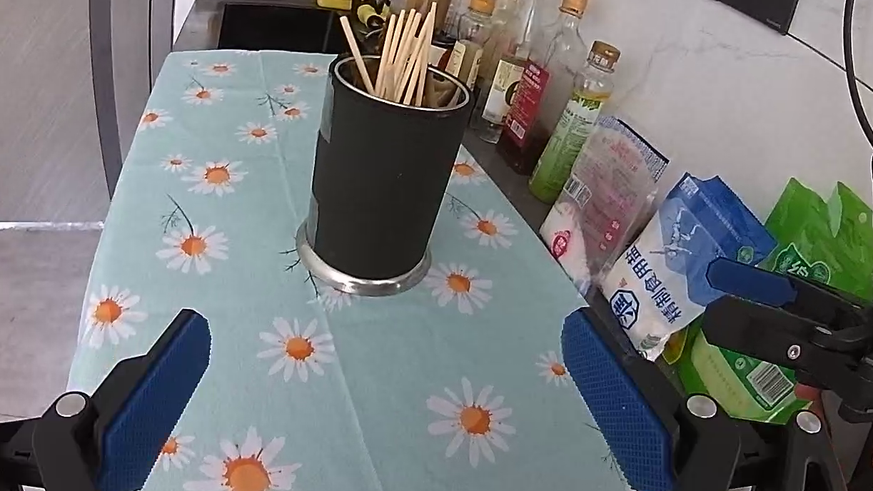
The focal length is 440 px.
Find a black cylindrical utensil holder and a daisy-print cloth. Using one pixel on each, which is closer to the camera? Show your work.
Black cylindrical utensil holder: pixel (385, 159), depth ~ 28.8 cm
Daisy-print cloth: pixel (369, 468), depth ~ 22.9 cm
Depths: 22.9 < 28.8
Answer: daisy-print cloth
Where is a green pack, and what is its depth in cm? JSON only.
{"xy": [729, 378], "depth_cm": 26.9}
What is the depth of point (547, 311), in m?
0.370
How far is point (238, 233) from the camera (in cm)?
37.3
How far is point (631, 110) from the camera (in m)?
0.452
